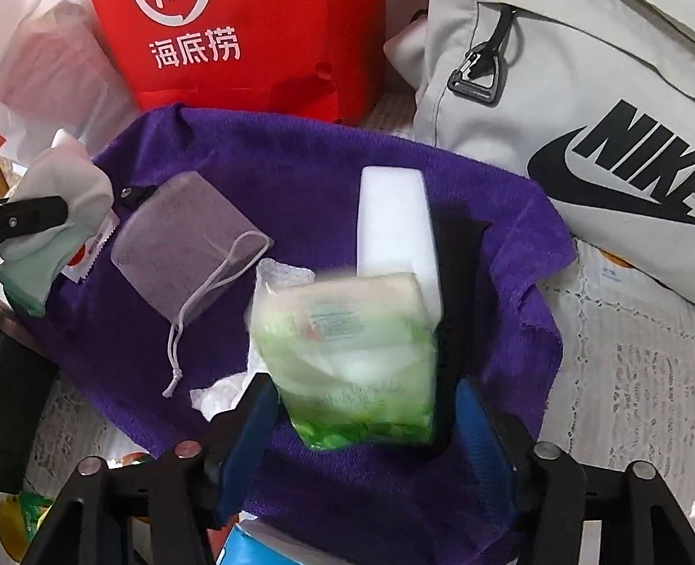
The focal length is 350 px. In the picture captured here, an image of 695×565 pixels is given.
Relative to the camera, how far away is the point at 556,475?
0.06m

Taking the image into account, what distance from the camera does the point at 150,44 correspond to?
20.6 centimetres

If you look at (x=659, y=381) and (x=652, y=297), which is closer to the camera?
(x=659, y=381)

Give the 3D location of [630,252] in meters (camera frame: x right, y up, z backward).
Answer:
(0.180, 0.021, -0.173)

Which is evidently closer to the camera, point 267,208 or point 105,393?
point 105,393

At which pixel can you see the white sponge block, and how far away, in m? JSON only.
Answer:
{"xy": [395, 227], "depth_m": 0.146}

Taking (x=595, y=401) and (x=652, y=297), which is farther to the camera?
(x=652, y=297)

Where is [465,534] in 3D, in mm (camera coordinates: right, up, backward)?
(41, -89, -97)

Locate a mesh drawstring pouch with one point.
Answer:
(177,244)

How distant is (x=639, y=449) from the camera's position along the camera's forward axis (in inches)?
5.03

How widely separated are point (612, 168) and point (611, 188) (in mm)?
12

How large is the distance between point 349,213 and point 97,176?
0.506ft

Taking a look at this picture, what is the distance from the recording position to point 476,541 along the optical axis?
9.5 centimetres

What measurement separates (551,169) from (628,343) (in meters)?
0.11

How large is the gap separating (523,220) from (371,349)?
120 mm

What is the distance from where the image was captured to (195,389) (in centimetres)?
16.5

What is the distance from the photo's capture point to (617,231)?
16.7cm

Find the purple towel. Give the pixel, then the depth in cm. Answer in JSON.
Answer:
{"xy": [303, 169], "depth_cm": 23.6}

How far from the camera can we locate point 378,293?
0.355 feet

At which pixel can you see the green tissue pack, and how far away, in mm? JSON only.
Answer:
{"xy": [354, 359], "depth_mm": 108}

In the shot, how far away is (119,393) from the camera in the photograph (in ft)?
0.48
